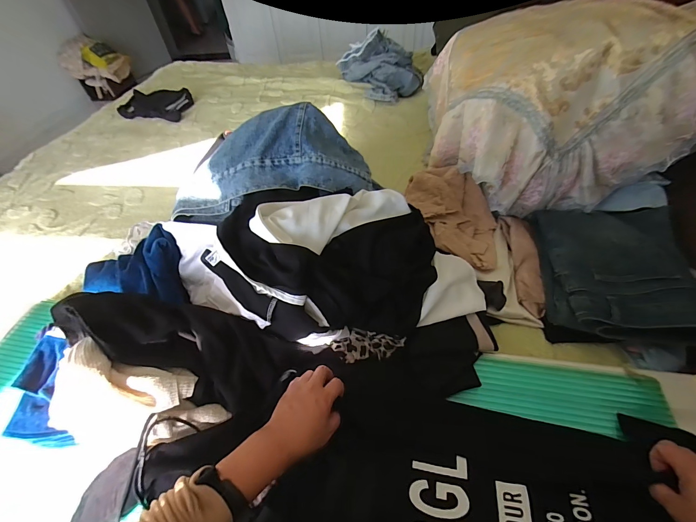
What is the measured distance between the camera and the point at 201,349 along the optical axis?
441mm

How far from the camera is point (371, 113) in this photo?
127.5 centimetres

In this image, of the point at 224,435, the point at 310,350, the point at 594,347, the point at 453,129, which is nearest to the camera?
the point at 224,435

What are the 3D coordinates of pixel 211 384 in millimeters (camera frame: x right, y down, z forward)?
(-188, 170, 435)

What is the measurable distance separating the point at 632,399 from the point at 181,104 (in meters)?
1.731

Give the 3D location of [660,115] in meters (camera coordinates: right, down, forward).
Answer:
(0.558, -0.259, 0.564)

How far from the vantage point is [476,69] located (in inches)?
29.15

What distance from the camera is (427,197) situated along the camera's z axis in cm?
84.5

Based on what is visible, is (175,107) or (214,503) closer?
(214,503)

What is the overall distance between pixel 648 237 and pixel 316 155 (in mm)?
664

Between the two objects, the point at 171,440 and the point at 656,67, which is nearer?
the point at 171,440

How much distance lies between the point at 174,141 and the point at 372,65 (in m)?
0.868

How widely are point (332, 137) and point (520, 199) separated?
0.443 meters

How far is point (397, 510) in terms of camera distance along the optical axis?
0.423 m

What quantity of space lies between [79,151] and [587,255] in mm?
1675

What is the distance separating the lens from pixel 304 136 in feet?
1.846

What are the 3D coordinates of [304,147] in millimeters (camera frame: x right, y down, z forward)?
(-77, -199, 558)

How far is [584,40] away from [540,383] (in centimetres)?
61.4

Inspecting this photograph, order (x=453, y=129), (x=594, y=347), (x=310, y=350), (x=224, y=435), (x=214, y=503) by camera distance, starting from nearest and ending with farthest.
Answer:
(x=214, y=503) → (x=224, y=435) → (x=310, y=350) → (x=594, y=347) → (x=453, y=129)

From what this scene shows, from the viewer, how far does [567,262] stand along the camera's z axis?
0.624 metres

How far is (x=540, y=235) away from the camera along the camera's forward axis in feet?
2.325

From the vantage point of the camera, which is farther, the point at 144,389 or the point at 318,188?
the point at 318,188

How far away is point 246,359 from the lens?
459 millimetres
